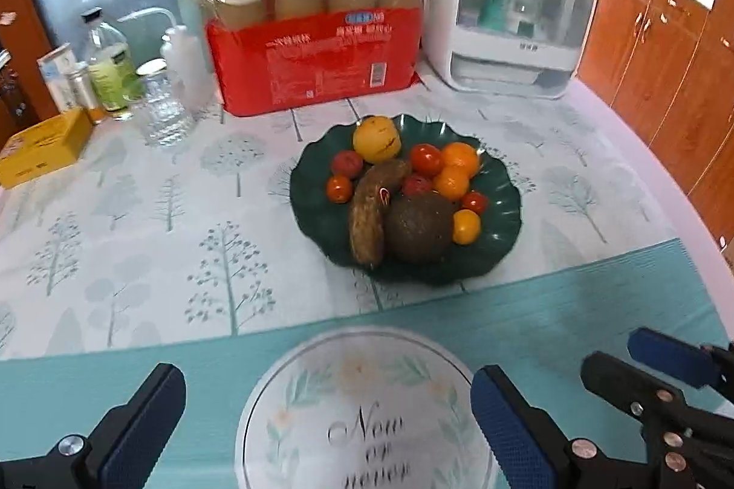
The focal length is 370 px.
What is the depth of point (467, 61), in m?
0.47
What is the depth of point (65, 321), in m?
0.32
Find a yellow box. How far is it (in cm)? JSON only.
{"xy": [52, 145], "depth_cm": 43.7}
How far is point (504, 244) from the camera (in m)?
0.33
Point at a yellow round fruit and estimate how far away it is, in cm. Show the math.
Pixel: (374, 139)
Endpoints: (353, 146), (398, 132)
Apparent size = sqrt((398 - 353)^2 + (146 - 132)^2) = 47 px
True size: about 5.1 cm
Depth = focal length * true size / apparent size = 370 * 5.1 / 47 = 40.1 cm
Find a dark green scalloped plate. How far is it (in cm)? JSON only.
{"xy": [320, 219], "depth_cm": 36.0}
